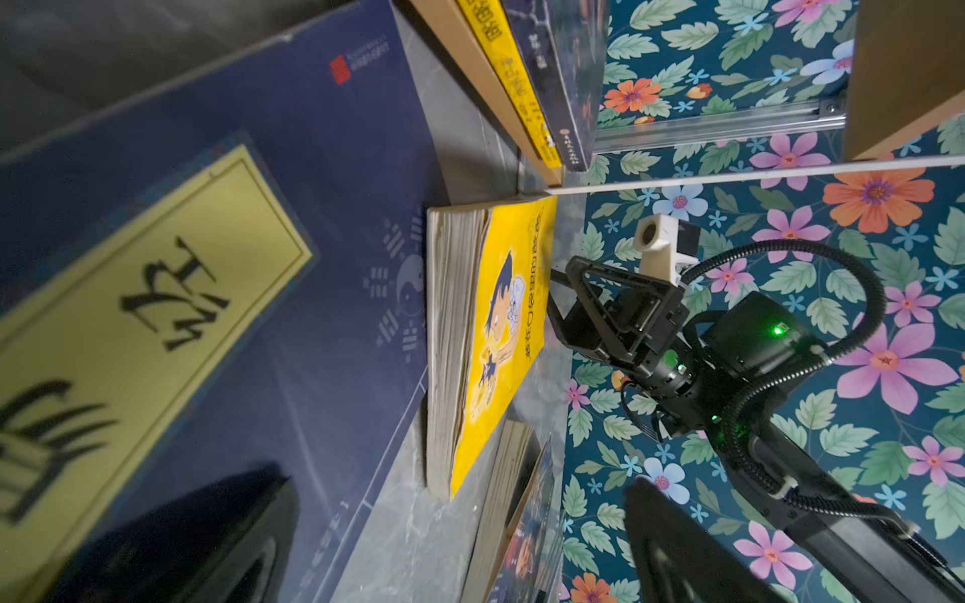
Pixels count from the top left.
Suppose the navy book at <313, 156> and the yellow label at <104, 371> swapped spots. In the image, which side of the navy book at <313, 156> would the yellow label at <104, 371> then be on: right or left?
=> Right
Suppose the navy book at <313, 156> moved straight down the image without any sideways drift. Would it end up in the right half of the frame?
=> No
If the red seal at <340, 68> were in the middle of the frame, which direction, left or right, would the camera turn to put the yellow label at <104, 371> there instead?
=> Left
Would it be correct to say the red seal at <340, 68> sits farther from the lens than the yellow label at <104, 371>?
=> Yes
